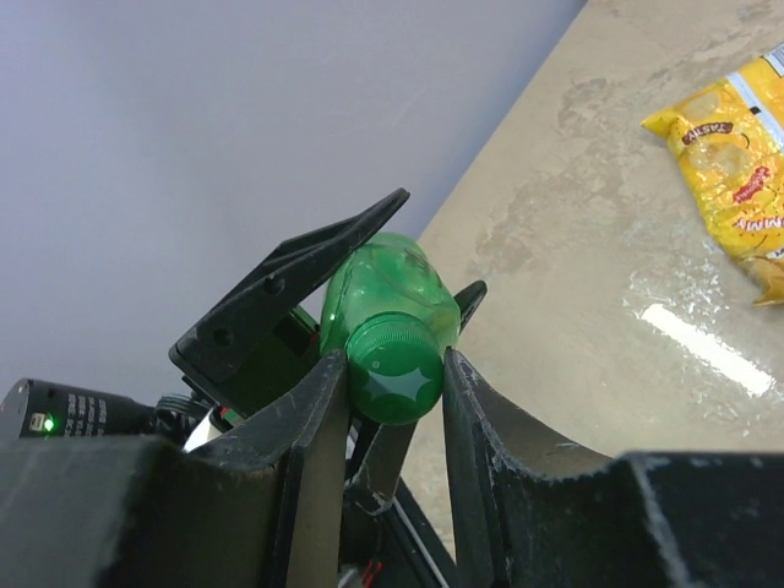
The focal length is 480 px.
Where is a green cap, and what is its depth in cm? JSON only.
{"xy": [396, 364], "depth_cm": 13.4}
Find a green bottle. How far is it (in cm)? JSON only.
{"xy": [382, 337], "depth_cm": 13.4}
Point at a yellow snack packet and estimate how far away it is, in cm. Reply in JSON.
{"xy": [723, 134], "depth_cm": 43.1}
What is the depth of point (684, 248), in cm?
46.1
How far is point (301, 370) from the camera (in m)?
0.209
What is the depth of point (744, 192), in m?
0.421
